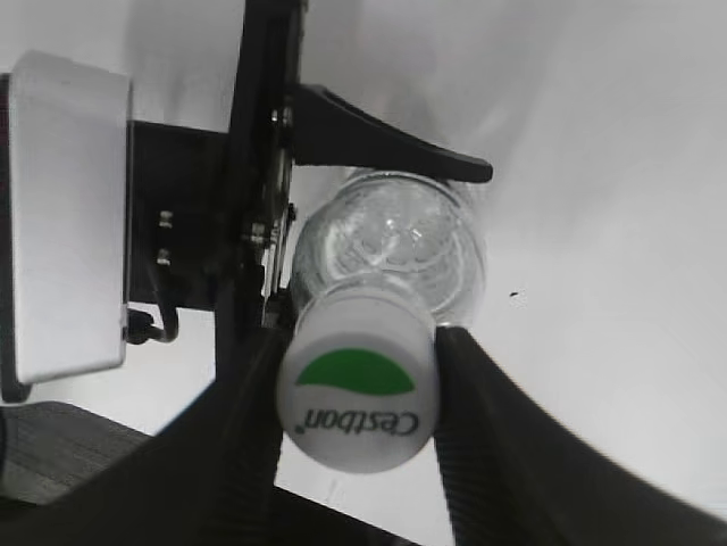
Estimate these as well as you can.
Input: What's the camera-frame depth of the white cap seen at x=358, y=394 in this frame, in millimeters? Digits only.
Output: 101
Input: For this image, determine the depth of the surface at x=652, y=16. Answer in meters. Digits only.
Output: 0.229
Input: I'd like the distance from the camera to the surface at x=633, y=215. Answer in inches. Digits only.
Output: 9.9
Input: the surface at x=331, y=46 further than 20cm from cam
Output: yes
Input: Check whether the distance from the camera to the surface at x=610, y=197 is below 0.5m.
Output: yes
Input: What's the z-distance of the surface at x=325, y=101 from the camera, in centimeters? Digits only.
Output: 18.0
